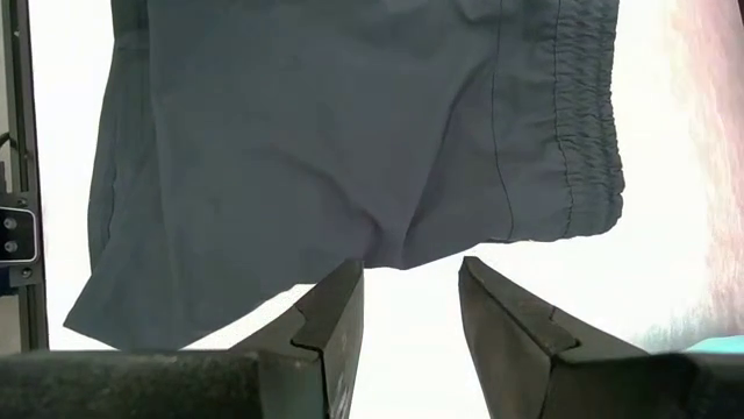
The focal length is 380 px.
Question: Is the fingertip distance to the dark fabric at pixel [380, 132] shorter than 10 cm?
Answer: No.

